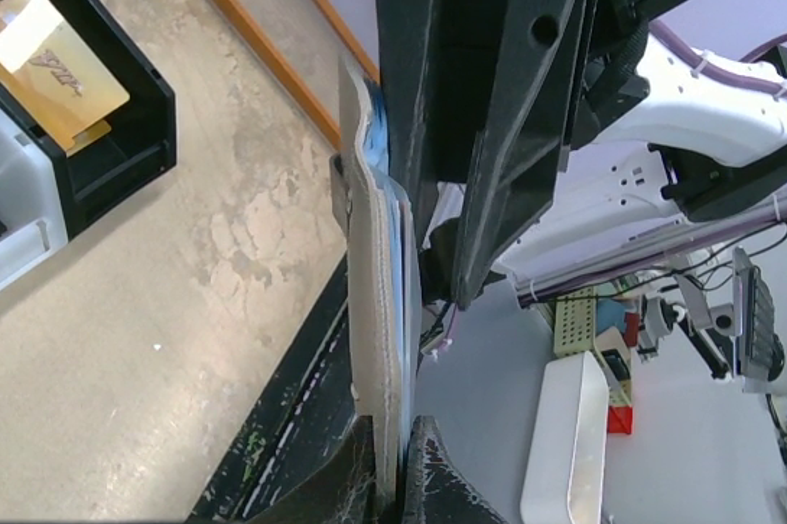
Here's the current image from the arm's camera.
How far from the tips of my gripper is the orange-gold credit card at (22,39)?
A) 416 millimetres B) 213 millimetres
A
